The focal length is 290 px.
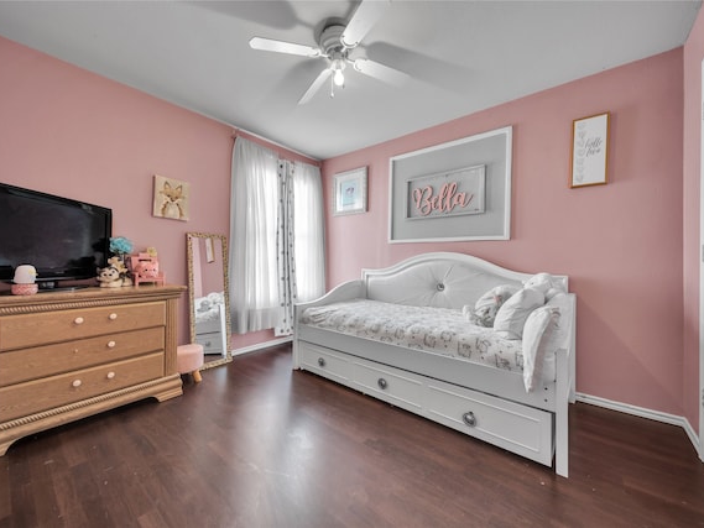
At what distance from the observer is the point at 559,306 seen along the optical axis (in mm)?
1577

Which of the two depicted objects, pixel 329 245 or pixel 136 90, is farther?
pixel 329 245

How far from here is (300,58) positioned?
196cm

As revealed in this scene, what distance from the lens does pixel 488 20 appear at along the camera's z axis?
1653 mm

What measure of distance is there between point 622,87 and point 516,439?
2.40 meters

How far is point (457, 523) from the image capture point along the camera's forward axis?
1.12m

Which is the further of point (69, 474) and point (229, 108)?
point (229, 108)

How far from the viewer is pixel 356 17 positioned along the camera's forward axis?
54.3 inches

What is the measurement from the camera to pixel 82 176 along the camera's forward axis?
6.78 feet

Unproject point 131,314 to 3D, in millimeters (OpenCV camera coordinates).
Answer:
(-1460, 335, 1909)

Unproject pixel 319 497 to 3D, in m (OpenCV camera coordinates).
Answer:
(-0.14, 0.98, 1.23)

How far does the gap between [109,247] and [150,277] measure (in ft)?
1.08

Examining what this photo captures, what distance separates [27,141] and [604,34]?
11.9ft

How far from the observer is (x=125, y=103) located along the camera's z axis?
2.27m

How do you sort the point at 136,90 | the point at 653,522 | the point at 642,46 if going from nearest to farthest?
1. the point at 653,522
2. the point at 642,46
3. the point at 136,90

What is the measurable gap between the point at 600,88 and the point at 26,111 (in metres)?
3.89

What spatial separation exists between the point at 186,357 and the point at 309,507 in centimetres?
164

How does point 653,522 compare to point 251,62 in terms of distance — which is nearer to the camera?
point 653,522

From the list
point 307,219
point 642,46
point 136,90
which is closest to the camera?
point 642,46

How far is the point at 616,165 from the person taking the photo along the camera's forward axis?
2083mm

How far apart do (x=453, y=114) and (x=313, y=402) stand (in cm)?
273

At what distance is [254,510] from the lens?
3.80 feet

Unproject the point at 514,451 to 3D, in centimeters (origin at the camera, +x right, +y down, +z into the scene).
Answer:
(83, 96, 153)
